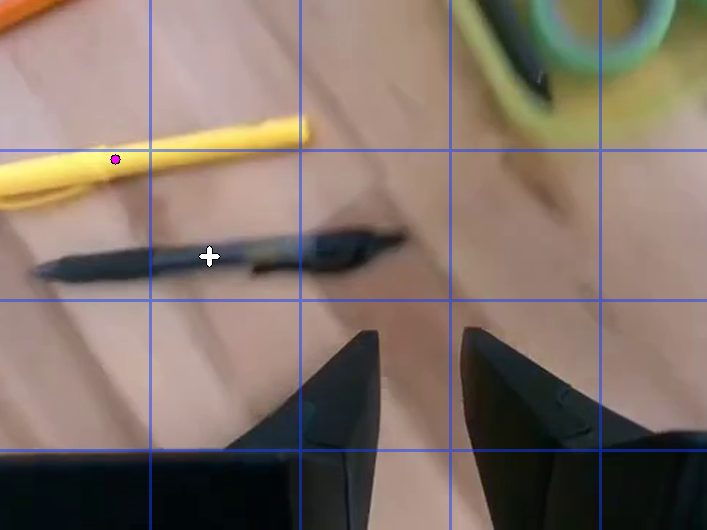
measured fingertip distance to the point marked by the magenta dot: 13.5 cm
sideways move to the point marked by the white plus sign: left 6.9 cm
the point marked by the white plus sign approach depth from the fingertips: 6.6 cm
